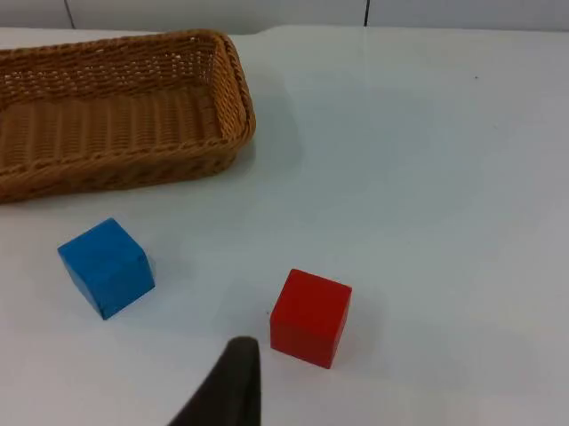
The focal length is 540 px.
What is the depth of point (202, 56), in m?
0.597
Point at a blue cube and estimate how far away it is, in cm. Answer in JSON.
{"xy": [107, 266], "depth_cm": 41.2}
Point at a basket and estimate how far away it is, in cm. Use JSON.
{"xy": [116, 168], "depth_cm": 47.5}
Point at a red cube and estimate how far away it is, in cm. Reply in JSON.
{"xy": [310, 317], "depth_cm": 38.0}
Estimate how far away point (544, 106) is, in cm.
61.3
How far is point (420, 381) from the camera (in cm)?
40.7
